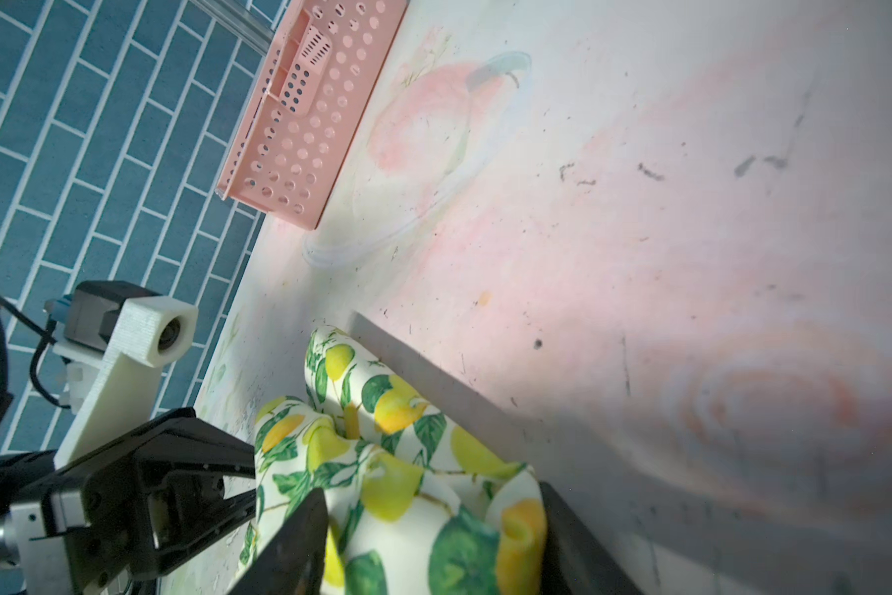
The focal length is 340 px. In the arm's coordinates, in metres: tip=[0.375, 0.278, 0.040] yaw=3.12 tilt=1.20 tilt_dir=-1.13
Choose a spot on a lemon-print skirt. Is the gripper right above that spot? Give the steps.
Lemon-print skirt: pixel (437, 513)
Spot straight below the gripper: (420, 502)
Gap right in the picture ≈ 0.019 m
Gap up in the picture ≈ -0.003 m
Picture right, in the arm's axes = (cos(yaw), sin(yaw)) = (cos(3.12), sin(3.12)) = (-1.000, 0.022)
Picture up, in the arm's axes = (-sin(yaw), cos(yaw)) = (-0.022, -1.000)
Move = gap right × picture right + gap up × picture up = 0.019 × (-1.000, 0.022) + (-0.003) × (-0.022, -1.000) = (-0.019, 0.003) m
New position = tip + move = (0.375, 0.278) + (-0.019, 0.003) = (0.356, 0.281) m
Distance to move = √((-0.019)² + 0.003²) = 0.019 m
Lined up (within 0.02 m)? 0.019 < 0.02, so yes
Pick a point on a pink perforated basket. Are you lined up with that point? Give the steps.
Pink perforated basket: pixel (332, 42)
Spot straight below the gripper: (420, 502)
Gap right in the picture ≈ -0.085 m
Gap up in the picture ≈ 0.342 m
Picture right, in the arm's axes = (cos(yaw), sin(yaw)) = (cos(3.12), sin(3.12)) = (-1.000, 0.022)
Picture up, in the arm's axes = (-sin(yaw), cos(yaw)) = (-0.022, -1.000)
Move = gap right × picture right + gap up × picture up = -0.085 × (-1.000, 0.022) + 0.342 × (-0.022, -1.000) = (0.077, -0.344) m
New position = tip + move = (0.375, 0.278) + (0.077, -0.344) = (0.452, -0.066) m
Distance to move = √(0.077² + (-0.344)²) = 0.353 m
Lined up (within 0.02 m)? 0.353 ≥ 0.02, so no
